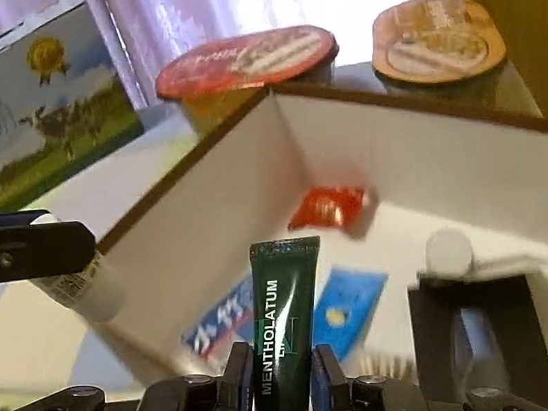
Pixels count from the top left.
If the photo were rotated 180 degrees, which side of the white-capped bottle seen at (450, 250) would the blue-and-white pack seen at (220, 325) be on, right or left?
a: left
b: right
b
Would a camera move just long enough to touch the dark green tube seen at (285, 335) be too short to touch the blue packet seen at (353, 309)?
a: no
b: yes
b
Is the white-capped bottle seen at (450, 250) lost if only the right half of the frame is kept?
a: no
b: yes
a
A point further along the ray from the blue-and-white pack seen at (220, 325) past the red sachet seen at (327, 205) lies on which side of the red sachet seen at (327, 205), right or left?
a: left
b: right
b
